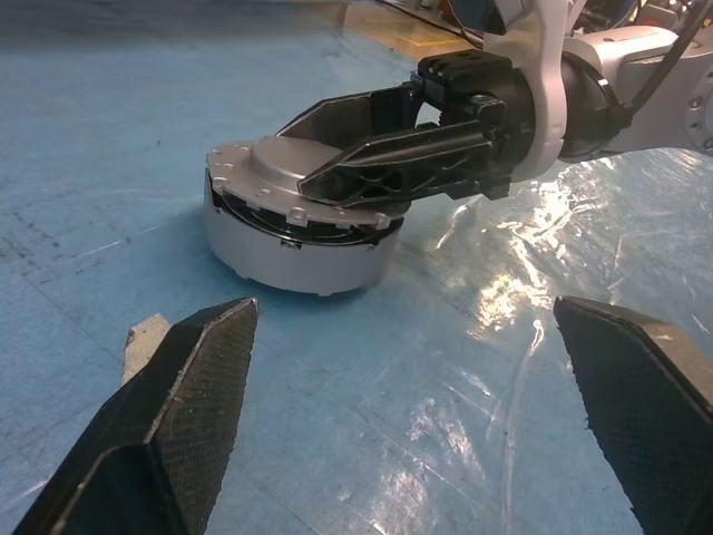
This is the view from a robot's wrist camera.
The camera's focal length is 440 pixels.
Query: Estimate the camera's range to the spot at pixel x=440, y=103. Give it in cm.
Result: 19.5 cm
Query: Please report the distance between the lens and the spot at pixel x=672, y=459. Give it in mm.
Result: 66 mm
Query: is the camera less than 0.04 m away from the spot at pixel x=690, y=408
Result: no
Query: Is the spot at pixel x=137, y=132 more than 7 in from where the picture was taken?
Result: yes
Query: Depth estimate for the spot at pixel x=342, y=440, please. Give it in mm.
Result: 149 mm
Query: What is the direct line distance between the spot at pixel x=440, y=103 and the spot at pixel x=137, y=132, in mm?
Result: 194 mm
